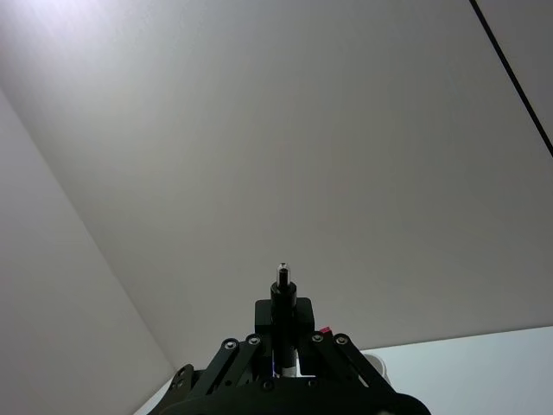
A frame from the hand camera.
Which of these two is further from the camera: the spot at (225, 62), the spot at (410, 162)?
spot at (225, 62)

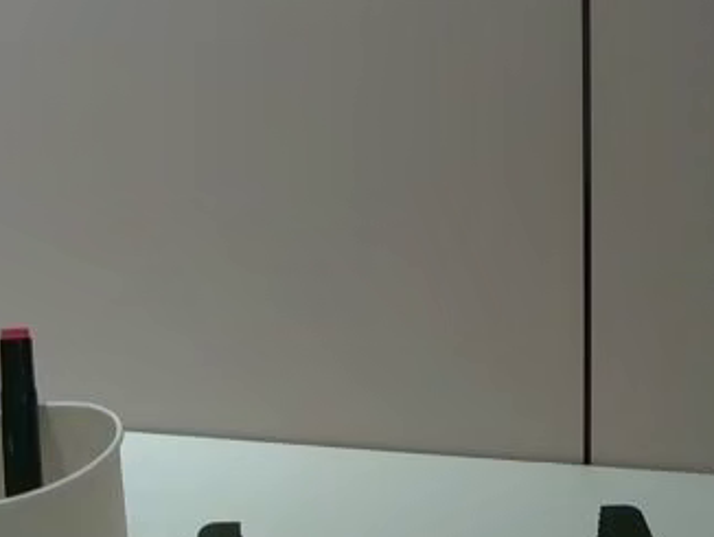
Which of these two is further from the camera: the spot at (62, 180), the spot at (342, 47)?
spot at (62, 180)

